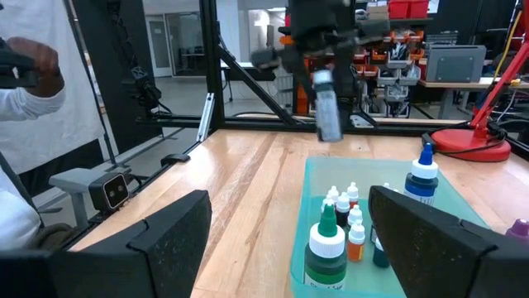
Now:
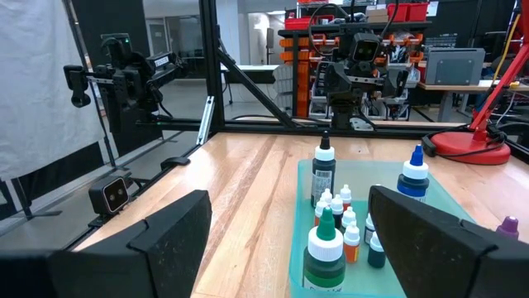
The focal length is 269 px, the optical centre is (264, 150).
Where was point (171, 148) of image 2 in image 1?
[171, 145]
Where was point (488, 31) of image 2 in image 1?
[489, 28]
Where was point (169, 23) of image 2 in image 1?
[169, 20]
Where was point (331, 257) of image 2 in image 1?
[331, 253]
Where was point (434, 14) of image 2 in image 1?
[435, 11]
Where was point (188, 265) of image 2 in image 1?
on the gripper
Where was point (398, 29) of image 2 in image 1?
[399, 26]
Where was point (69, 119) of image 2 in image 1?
[69, 116]
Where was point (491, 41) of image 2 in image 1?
[492, 38]
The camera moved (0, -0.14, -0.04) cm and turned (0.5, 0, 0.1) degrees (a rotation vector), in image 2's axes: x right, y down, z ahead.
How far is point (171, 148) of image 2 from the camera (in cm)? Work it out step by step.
In image 1: (171, 145)
Lens distortion: small
Corrected for the turn = (171, 145) rotated by (-0.5, 0, -0.1) degrees = (171, 148)
Parallax in x = 171 - 171 = 0 px, too small to triangulate
Depth ~ 303.5 cm
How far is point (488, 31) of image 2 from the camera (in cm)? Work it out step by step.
In image 1: (489, 28)
Lens distortion: small
Corrected for the turn = (489, 28) rotated by (-0.5, 0, -0.1) degrees = (488, 30)
Parallax in y = 30 - 31 = -1 px, too small to triangulate
Depth ~ 315.4 cm
